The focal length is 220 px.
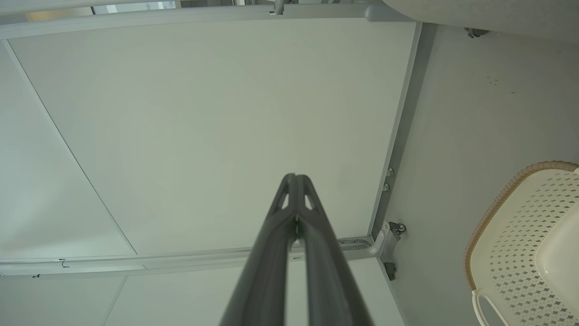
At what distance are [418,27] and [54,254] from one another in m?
1.790

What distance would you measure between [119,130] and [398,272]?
124.6 centimetres

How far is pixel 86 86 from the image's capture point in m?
0.656

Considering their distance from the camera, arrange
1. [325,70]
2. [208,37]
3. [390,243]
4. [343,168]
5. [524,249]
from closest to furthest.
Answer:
[524,249]
[208,37]
[325,70]
[343,168]
[390,243]

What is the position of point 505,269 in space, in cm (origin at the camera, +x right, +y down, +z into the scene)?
(40.3, 19.9, 39.8)

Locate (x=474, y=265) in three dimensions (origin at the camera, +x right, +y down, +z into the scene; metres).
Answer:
(0.349, 0.194, 0.409)

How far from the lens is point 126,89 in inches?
26.45

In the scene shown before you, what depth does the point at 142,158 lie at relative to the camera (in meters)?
0.800

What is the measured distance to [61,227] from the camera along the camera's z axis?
0.943 m

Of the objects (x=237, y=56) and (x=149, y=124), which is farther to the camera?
(x=149, y=124)

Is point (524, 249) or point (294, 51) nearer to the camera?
point (524, 249)

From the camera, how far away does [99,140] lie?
75.0 centimetres

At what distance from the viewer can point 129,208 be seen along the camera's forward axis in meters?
0.921

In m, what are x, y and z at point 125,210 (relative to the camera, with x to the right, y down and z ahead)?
(-0.696, 0.203, 0.925)

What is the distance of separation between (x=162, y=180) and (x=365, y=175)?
2.652 ft

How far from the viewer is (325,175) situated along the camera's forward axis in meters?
0.904

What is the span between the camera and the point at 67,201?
875 millimetres

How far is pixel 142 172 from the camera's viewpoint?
2.729ft

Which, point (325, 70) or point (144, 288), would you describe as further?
point (144, 288)

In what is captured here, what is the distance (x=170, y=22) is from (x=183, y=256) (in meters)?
0.990

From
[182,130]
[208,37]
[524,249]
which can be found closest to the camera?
[524,249]

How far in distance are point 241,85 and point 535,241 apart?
2.545 ft

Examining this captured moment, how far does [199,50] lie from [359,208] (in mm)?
873
